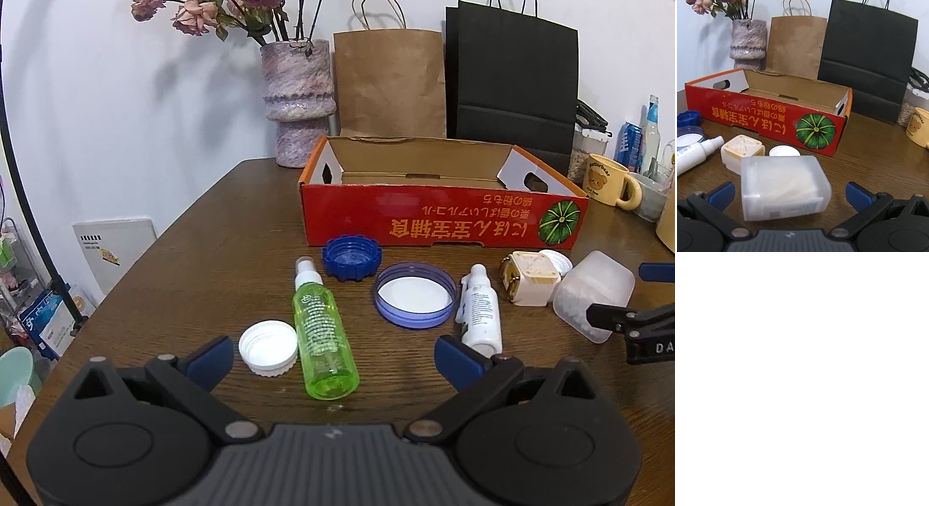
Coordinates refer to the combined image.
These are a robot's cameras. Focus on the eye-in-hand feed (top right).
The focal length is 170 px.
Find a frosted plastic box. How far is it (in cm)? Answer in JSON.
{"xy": [784, 193], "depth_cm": 14.1}
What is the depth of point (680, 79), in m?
0.855
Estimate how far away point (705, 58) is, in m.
0.716
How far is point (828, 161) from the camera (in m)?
0.252
